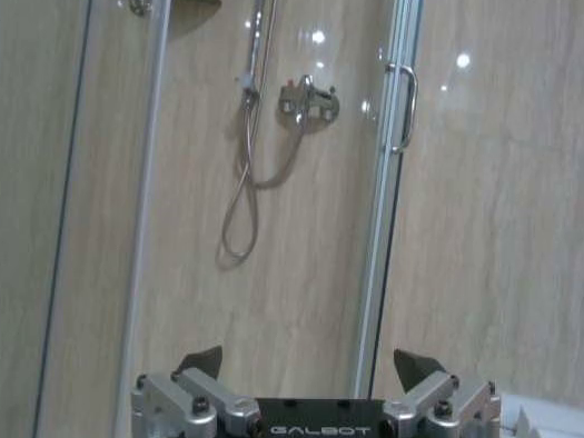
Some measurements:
- Estimate the real-world distance between the surface at (523, 73) and the surface at (368, 67).
1) 3.6 ft
2) 1.7 ft
- 2)
- From this vantage point, how far off is the surface at (523, 73)?
1) 8.8 ft
2) 4.1 ft
- 2)
- Taking depth into account, what's the distance between the surface at (466, 83) and the surface at (530, 183)?
1) 1.6 ft
2) 1.1 ft
3) 0.8 ft
- 2)
